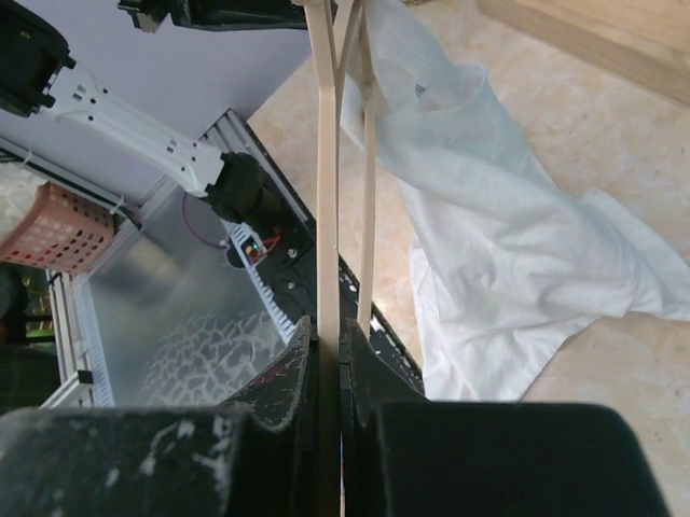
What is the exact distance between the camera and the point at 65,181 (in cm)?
76.9

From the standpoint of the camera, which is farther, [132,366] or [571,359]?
[132,366]

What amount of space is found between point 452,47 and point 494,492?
700 mm

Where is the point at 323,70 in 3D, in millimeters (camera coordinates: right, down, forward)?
(-8, -69, 152)

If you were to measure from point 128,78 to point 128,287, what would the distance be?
384mm

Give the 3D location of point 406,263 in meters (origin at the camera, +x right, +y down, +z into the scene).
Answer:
(0.081, 0.001, 0.550)

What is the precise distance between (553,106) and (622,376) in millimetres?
326

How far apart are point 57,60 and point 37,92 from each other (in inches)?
1.54

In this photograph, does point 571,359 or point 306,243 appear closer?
point 571,359

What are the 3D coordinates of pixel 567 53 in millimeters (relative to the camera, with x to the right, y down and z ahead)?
(284, -266, 532)

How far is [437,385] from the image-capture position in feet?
1.576

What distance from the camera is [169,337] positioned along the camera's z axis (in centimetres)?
71.8

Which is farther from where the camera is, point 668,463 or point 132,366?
point 132,366

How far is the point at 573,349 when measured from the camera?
426 mm

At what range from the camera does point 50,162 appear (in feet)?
2.445

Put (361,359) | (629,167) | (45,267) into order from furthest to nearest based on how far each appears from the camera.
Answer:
(45,267) > (629,167) > (361,359)

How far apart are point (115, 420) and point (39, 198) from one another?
0.911 meters

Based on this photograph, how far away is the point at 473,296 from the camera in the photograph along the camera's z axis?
0.427m

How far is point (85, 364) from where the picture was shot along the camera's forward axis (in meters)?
0.809

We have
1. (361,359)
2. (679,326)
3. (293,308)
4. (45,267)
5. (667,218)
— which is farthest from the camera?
(45,267)

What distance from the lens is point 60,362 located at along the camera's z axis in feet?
2.794

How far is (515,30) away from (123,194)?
770mm

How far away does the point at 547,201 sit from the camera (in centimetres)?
33.1
